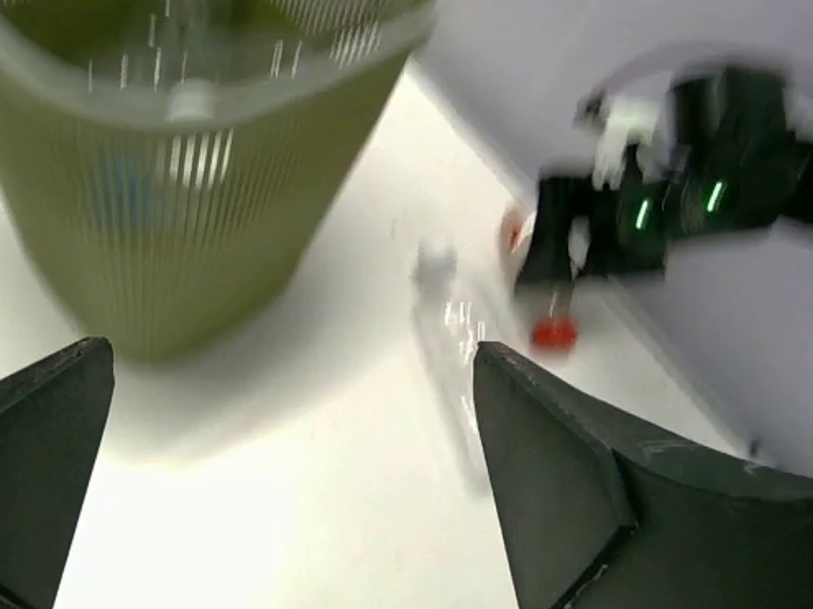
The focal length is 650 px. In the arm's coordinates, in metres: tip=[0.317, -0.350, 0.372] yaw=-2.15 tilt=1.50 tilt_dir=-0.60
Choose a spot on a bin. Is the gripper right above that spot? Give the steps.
Bin: pixel (163, 225)
Going straight down, the gripper lands at: (168, 595)
Offset right in the picture: about -0.037 m
Offset up in the picture: about 0.131 m
Picture right, in the arm's axes = (cos(yaw), sin(yaw)) = (cos(-2.15), sin(-2.15)) = (-0.547, -0.837)
Picture up, in the arm's axes = (-sin(yaw), cos(yaw)) = (0.837, -0.547)
Move = offset right * picture right + offset up * picture up = -0.037 * (-0.547, -0.837) + 0.131 * (0.837, -0.547) = (0.130, -0.041) m
New position = tip + move = (0.317, -0.350) + (0.130, -0.041) = (0.447, -0.391) m
Distance to move = sqrt(0.130^2 + (-0.041)^2) = 0.136 m
Lined up (within 0.02 m)? 0.136 >= 0.02, so no
